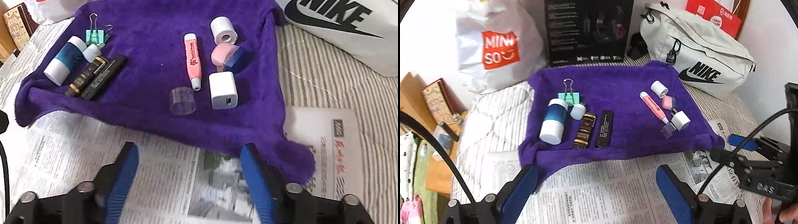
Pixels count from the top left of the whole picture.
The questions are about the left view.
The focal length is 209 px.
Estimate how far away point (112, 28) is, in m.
0.33
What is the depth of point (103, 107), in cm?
20.3
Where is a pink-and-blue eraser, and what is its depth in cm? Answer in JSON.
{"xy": [229, 56], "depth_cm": 23.3}
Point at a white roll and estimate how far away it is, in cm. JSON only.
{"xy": [222, 29], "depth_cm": 24.8}
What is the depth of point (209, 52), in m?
0.26
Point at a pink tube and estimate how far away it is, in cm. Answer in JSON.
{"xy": [192, 59], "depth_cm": 24.7}
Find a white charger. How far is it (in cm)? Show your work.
Location: (223, 90)
Edges: (221, 72), (225, 109)
Span in the image = sqrt((225 - 221)^2 + (109 - 72)^2) = 37 px
Actual span: about 3.9 cm
Depth = focal length * actual span / span in the image = 209 * 3.9 / 37 = 22.0 cm
